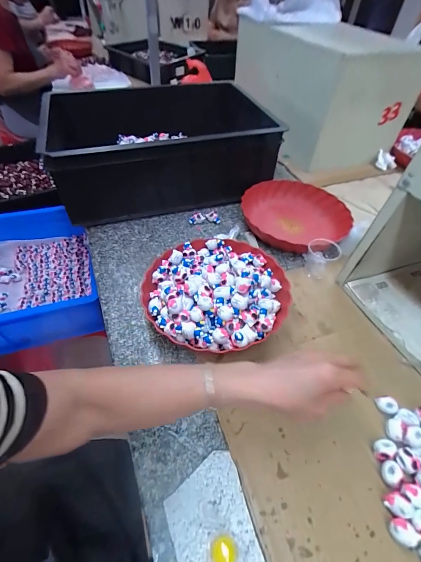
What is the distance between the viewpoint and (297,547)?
305mm

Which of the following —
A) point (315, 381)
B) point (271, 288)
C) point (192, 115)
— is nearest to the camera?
point (315, 381)

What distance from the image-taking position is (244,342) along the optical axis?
0.406 metres

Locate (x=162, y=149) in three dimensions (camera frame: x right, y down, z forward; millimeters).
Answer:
(-97, -266, 579)

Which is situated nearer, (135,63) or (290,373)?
(290,373)

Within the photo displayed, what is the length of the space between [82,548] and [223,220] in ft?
2.038

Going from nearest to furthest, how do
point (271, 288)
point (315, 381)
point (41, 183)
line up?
point (315, 381), point (271, 288), point (41, 183)

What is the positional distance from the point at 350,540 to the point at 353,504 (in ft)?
0.111

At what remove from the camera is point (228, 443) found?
1.208 feet

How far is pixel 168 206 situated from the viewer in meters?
0.697

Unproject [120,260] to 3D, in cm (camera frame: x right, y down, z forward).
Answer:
(-18.8, -4.3, 59.6)

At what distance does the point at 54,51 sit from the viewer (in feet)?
5.290

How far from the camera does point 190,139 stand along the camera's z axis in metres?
0.585

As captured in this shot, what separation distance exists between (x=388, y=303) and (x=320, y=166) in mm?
544

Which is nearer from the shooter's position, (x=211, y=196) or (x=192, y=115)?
(x=211, y=196)

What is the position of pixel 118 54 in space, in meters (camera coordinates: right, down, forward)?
(-0.525, -1.291, 1.628)

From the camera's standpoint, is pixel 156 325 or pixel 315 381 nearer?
pixel 315 381

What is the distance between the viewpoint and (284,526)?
0.316 m

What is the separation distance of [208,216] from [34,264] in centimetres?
58.0

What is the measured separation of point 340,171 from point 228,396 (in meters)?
0.832

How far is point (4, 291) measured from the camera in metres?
0.808

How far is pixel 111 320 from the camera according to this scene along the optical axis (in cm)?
49.5

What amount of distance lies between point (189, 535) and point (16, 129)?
201.4 centimetres
